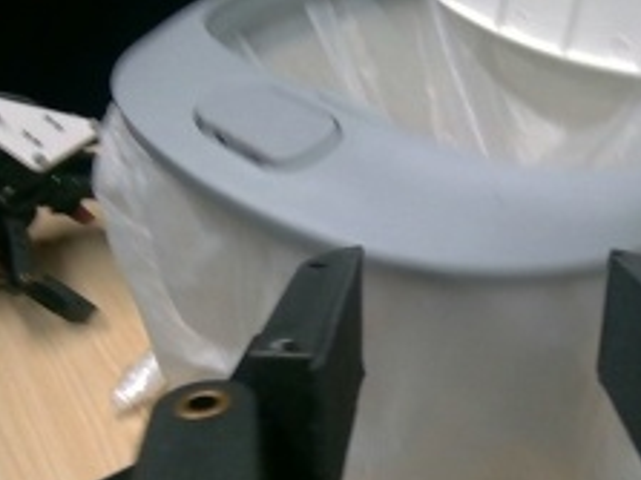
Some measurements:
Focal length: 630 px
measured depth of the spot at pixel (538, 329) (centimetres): 12.5
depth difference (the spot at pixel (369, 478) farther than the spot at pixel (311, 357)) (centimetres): 10.0
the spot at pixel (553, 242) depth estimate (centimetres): 12.1
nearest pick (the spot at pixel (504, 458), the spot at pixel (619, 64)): spot at pixel (504, 458)
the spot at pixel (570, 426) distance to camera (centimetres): 14.5
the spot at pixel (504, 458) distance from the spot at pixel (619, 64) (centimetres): 15.9
